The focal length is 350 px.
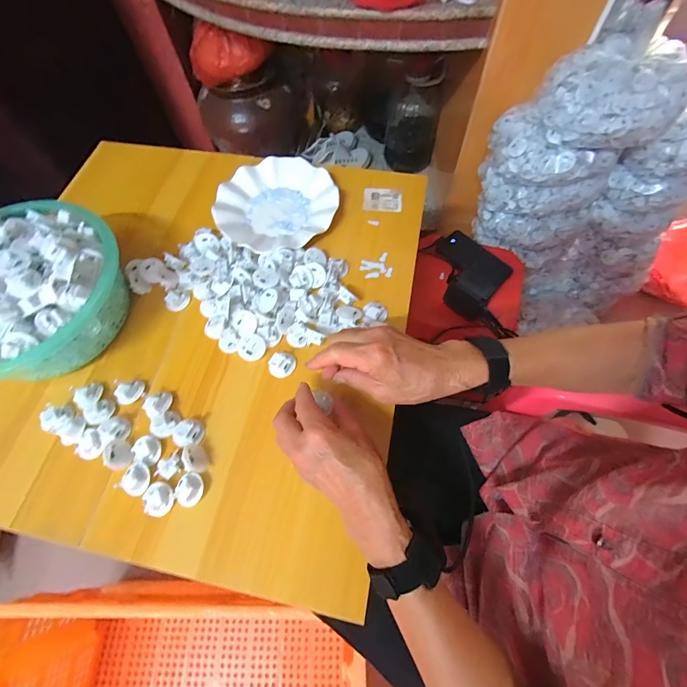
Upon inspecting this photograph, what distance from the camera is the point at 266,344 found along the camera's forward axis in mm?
440

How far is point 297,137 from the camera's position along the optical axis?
142.9 cm

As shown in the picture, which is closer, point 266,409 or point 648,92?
point 266,409

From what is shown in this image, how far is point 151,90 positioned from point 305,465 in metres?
1.24

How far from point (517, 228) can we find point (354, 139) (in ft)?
2.41

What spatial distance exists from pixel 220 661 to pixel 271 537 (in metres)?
0.57

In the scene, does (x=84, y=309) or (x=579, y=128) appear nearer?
(x=84, y=309)

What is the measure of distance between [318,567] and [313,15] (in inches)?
35.17

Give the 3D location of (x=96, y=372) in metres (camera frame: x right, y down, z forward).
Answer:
(-0.313, 0.037, 0.441)

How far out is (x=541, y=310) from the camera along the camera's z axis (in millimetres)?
915

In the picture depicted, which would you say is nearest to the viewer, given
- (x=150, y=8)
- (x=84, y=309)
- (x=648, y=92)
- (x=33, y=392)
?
(x=84, y=309)

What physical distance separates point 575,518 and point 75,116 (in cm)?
138.7

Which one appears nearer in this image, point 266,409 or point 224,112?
point 266,409

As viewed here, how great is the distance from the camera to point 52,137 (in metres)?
0.95

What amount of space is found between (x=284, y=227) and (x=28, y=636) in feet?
2.65

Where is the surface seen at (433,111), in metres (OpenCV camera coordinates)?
(0.284, -0.737, 1.104)

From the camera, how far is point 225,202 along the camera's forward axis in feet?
1.75

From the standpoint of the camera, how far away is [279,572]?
1.181 ft

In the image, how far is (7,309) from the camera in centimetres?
36.0

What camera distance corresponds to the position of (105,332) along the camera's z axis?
428 millimetres

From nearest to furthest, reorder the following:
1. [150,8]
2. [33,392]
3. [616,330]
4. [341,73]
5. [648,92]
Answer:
[616,330], [33,392], [648,92], [150,8], [341,73]

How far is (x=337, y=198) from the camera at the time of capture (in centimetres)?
52.0

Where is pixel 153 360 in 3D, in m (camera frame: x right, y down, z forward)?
(-0.247, 0.022, 0.453)
